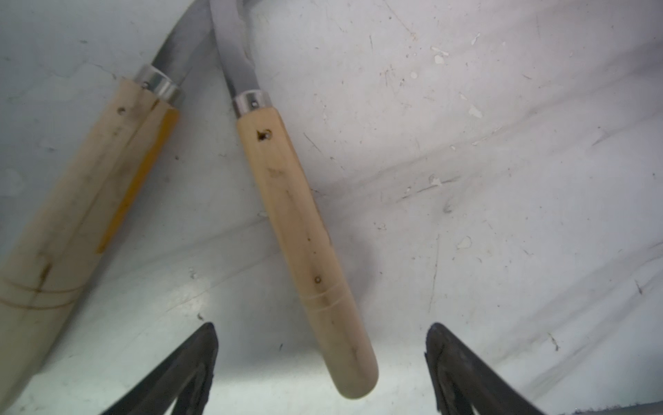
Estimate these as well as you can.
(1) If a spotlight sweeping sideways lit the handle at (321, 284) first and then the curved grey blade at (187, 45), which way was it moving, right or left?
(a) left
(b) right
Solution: (a)
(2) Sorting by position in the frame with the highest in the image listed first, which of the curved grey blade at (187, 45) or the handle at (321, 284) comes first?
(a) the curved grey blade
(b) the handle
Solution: (a)
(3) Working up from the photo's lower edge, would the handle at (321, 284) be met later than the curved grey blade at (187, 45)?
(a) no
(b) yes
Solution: (a)
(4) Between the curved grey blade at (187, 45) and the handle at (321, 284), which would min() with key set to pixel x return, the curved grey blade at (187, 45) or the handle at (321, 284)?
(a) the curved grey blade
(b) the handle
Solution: (a)
